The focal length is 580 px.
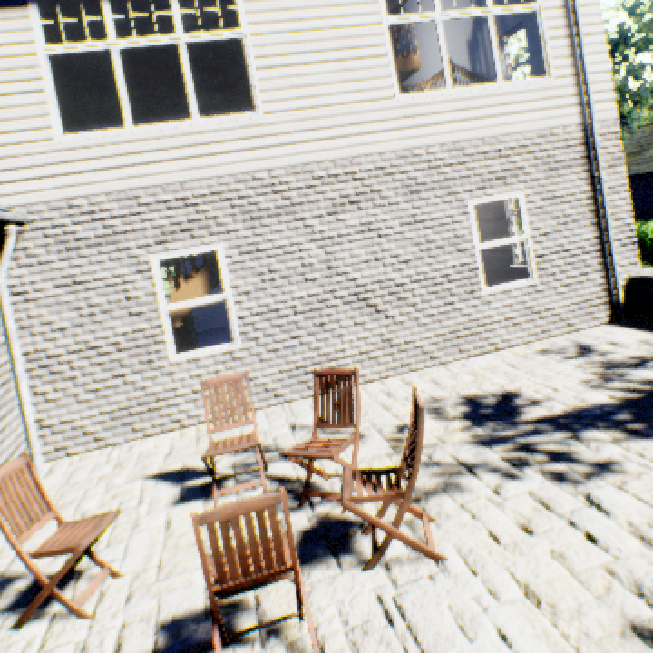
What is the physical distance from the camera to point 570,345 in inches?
362

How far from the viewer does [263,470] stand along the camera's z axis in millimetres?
6280

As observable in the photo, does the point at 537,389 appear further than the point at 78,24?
No

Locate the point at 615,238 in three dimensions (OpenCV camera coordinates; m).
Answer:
(5.12, -1.58, 9.89)

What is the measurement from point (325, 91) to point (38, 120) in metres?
4.06

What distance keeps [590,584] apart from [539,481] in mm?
1429

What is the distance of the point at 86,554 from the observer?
5.14m

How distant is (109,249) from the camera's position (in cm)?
824

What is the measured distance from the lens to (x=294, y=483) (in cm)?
623

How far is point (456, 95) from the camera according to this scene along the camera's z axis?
8958mm

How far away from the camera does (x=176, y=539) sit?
557 cm

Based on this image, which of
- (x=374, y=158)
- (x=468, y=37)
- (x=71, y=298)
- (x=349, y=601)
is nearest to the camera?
(x=349, y=601)

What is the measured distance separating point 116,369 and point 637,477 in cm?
662

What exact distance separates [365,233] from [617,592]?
618cm

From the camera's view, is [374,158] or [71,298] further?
[374,158]

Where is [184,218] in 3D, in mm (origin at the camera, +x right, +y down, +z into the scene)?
(-2047, -1604, 8385)

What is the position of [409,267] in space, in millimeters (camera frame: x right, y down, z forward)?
(1339, -981, 9181)

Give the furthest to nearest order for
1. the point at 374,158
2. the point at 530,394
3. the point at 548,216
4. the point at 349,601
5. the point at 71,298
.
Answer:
1. the point at 548,216
2. the point at 374,158
3. the point at 71,298
4. the point at 530,394
5. the point at 349,601

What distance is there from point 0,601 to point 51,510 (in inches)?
31.8

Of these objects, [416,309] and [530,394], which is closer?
[530,394]

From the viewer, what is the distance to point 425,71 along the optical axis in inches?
635

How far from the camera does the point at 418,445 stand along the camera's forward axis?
4.32 meters

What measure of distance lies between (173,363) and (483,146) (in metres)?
5.95
